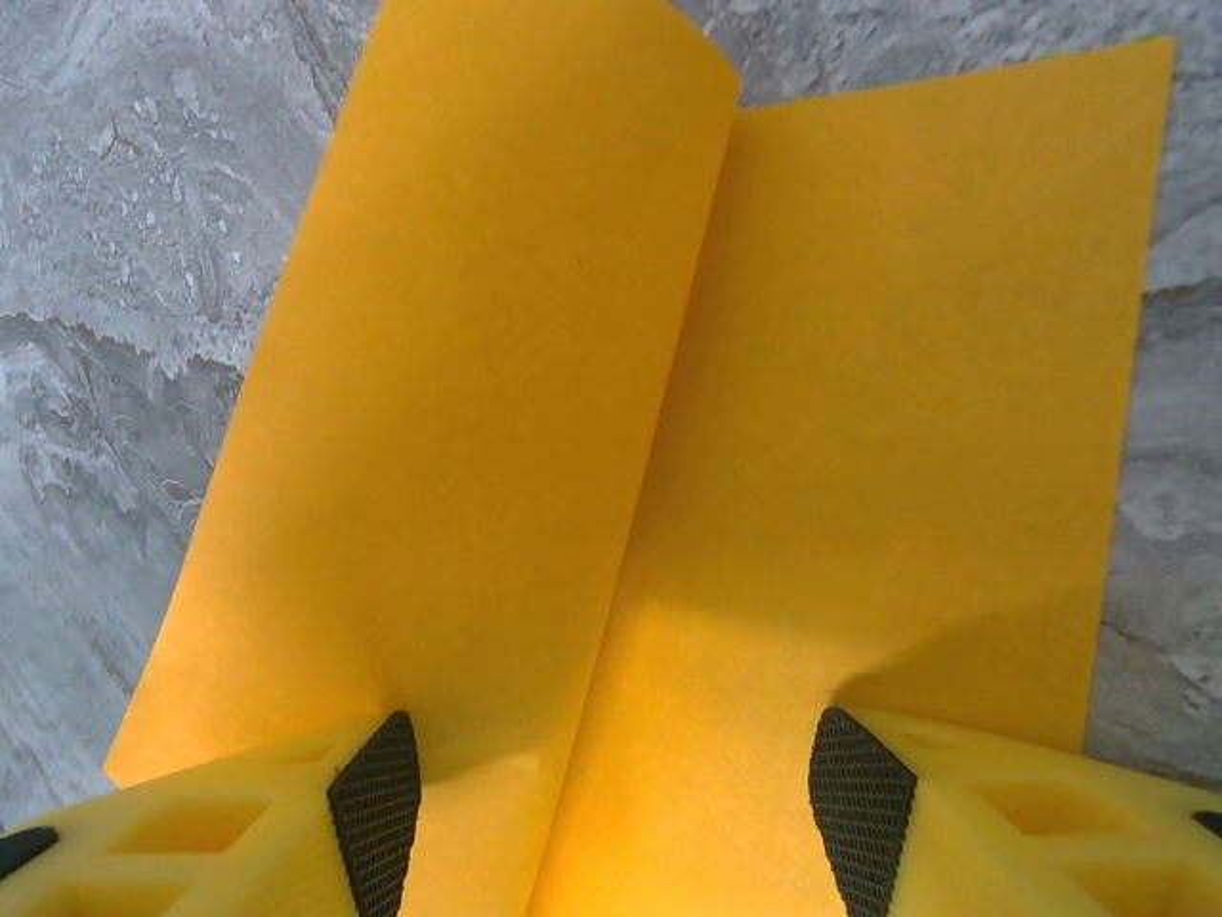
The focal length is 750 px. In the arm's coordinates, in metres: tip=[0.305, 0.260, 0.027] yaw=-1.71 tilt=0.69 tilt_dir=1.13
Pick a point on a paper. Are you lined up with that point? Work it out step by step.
Paper: pixel (898, 383)
Spot straight below the gripper: (680, 694)
Error right in the image ≈ 0.026 m
Error up in the image ≈ 0.045 m
Image right, in the arm's axes = (cos(yaw), sin(yaw)) = (cos(-1.71), sin(-1.71)) = (-0.139, -0.990)
Image up, in the arm's axes = (-sin(yaw), cos(yaw)) = (0.990, -0.139)
Move = error right × image right + error up × image up = 0.026 × (-0.139, -0.990) + 0.045 × (0.990, -0.139) = (0.041, -0.032) m
Target = tip + move = (0.305, 0.260) + (0.041, -0.032) = (0.346, 0.228) m
Length of the move = √(0.041² + (-0.032)²) = 0.052 m
Lined up (within 0.02 m)? 0.052 ≥ 0.02, so no
